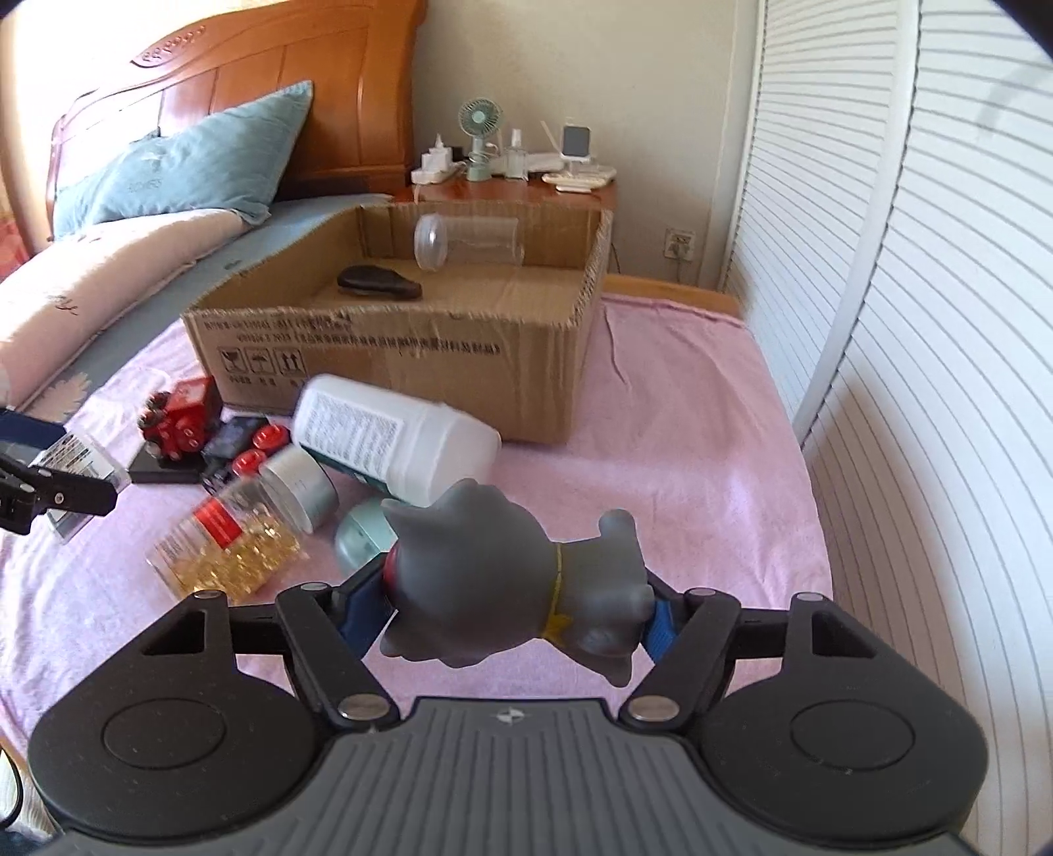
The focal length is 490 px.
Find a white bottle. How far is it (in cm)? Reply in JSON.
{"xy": [400, 444], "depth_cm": 19.6}
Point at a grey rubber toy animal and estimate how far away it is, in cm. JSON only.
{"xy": [477, 581], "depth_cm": 10.9}
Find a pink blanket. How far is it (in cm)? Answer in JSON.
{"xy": [682, 438], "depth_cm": 28.1}
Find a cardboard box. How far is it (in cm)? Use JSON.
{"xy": [491, 343], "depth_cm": 23.0}
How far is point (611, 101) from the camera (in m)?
1.00
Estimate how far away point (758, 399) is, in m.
0.31
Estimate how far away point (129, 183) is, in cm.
84.8
